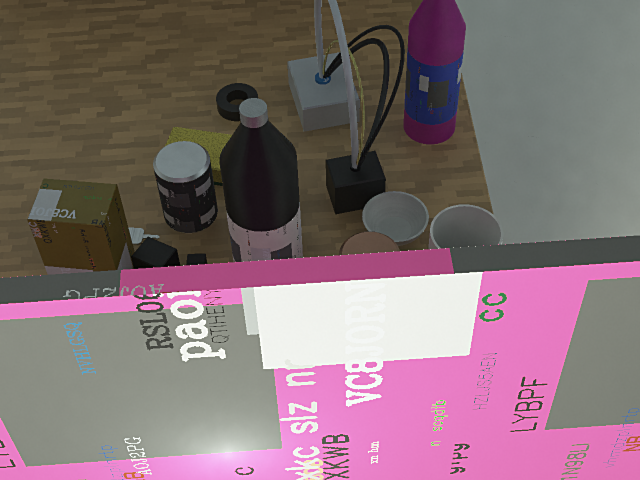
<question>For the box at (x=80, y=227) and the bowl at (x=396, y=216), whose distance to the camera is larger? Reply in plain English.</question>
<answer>The more distant is the bowl.</answer>
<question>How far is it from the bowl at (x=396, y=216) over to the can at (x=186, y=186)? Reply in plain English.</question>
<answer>Roughly 0.29 m.</answer>
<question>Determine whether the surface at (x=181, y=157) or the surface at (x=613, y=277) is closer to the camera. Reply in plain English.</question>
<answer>It looks like the surface at (x=613, y=277) is nearer.</answer>
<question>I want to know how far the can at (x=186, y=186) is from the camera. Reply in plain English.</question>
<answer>1.34 m.</answer>
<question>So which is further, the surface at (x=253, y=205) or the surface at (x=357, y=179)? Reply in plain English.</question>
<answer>It's the surface at (x=357, y=179).</answer>
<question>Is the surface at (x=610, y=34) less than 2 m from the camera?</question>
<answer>Nope</answer>
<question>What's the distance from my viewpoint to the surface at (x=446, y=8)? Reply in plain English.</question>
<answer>1.34 m from the camera.</answer>
